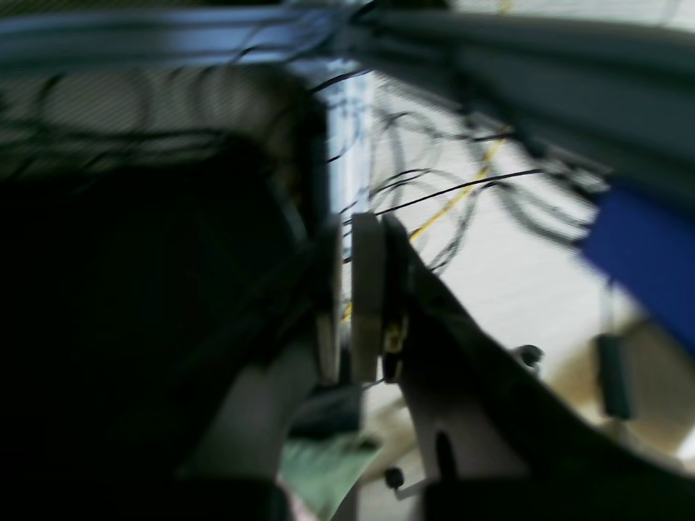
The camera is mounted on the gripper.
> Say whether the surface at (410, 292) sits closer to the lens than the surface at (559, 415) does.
No.
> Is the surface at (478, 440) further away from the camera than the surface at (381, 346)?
No.
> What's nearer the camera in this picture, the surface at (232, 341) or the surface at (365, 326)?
The surface at (232, 341).
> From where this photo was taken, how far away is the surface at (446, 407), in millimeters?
75 mm.
